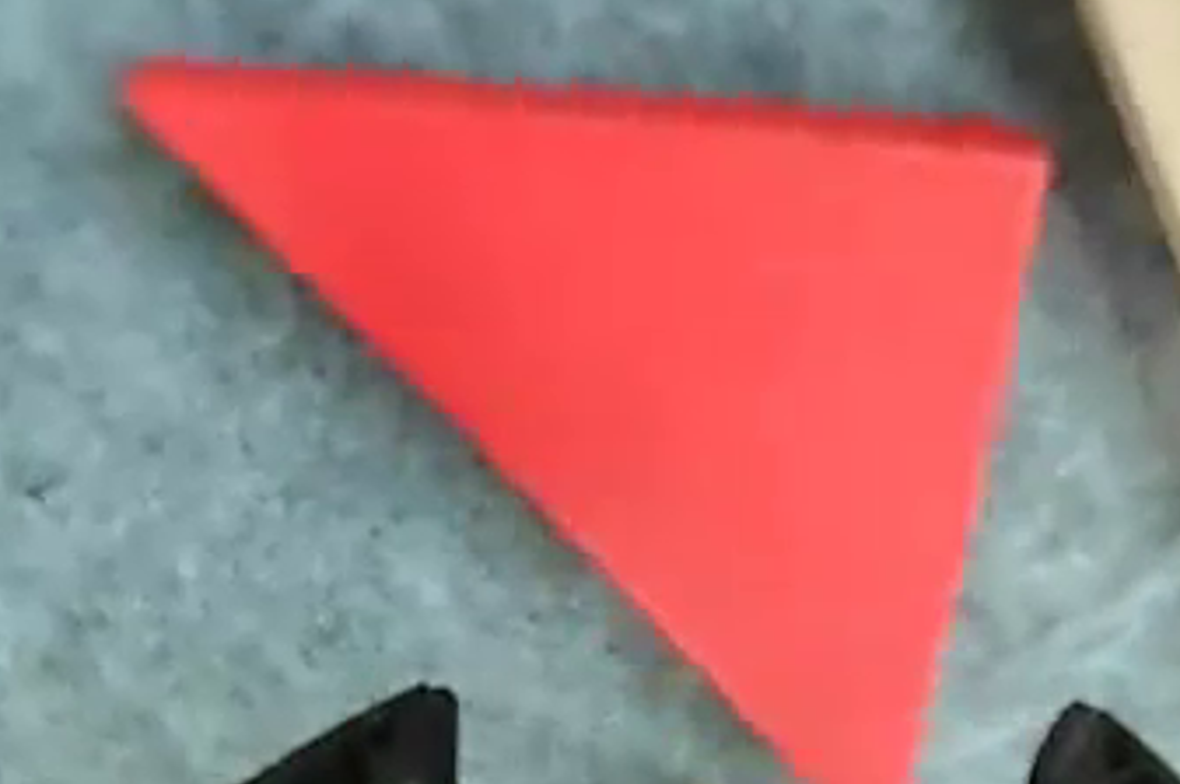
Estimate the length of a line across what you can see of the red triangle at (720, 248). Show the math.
Real size: about 3.8 cm
Edges: (501, 470), (859, 110)
Size in the image = sqrt((859 - 501)^2 + (470 - 110)^2) = 508 px
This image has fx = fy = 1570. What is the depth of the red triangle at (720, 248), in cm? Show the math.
Depth = focal length * real size / size in the image = 1570 * 3.8 / 508 = 11.7 cm
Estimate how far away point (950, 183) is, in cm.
11.2
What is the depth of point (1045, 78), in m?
0.120
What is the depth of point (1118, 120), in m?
0.122
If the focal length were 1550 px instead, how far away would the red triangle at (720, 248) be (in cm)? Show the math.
Depth = focal length * real size / size in the image = 1550 * 3.8 / 508 = 11.6 cm
